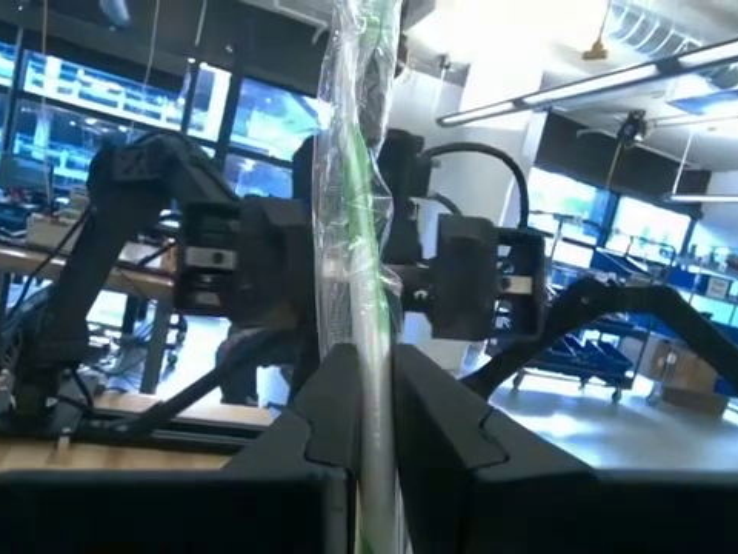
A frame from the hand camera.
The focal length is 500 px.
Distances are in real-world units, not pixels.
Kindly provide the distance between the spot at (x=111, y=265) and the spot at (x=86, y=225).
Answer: 0.061 m
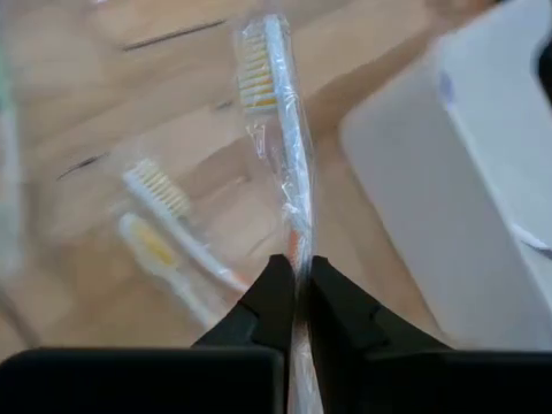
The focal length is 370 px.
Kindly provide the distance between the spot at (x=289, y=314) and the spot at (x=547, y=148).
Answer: 0.289 m
